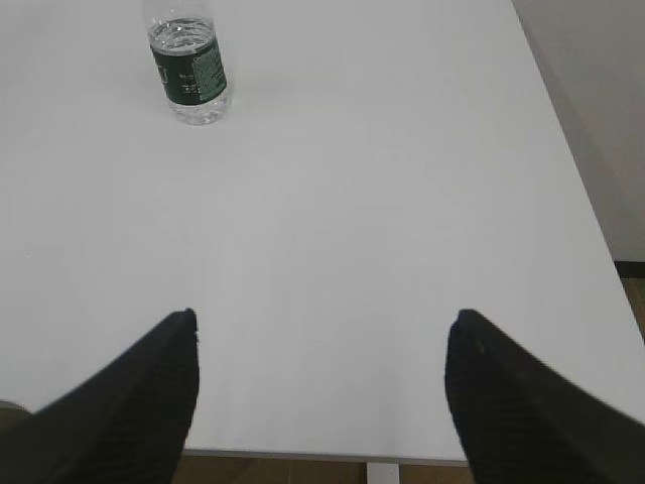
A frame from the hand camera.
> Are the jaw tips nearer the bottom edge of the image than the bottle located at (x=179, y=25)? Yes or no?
yes
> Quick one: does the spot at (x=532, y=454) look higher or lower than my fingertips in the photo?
lower
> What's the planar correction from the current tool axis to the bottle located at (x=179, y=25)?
114 mm to the left and 51 mm up
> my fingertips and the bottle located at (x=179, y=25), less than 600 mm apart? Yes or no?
yes
